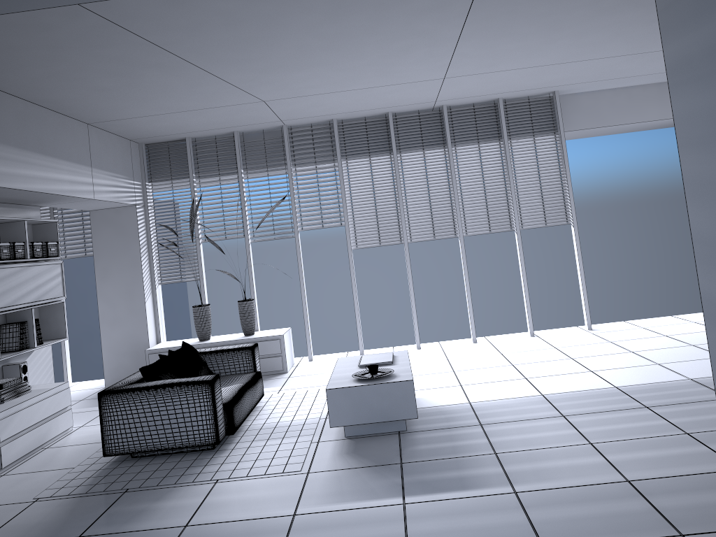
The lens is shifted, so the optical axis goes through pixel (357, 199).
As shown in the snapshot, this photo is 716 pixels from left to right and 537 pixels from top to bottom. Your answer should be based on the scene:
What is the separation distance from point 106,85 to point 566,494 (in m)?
4.71

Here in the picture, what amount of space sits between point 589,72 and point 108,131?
5638 millimetres

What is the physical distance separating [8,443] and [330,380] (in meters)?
2.55

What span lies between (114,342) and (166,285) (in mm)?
11741

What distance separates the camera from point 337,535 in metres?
3.08

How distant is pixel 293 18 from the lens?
4.35 m

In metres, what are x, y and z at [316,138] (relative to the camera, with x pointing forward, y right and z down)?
(8.33, -0.56, -0.84)

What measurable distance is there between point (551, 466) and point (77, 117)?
5.49 m

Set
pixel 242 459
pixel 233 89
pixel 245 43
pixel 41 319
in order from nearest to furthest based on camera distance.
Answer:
1. pixel 242 459
2. pixel 245 43
3. pixel 233 89
4. pixel 41 319

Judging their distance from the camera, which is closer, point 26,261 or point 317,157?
point 26,261

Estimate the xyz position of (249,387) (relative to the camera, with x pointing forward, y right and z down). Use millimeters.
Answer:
(5413, -949, 1649)

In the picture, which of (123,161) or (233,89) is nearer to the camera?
(233,89)

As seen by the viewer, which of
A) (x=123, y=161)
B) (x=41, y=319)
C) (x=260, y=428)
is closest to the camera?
(x=260, y=428)

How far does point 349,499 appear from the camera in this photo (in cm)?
349

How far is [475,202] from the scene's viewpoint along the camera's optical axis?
26.2 feet

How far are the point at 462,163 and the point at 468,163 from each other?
3.2 inches

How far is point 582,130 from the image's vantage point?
8247mm

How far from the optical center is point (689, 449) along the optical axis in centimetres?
363

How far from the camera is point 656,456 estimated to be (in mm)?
3575

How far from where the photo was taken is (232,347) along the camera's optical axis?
6.06 metres

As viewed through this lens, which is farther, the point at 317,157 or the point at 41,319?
the point at 317,157

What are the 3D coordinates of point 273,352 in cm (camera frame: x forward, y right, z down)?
(726, -100, 180)

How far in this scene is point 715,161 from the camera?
59.4 inches
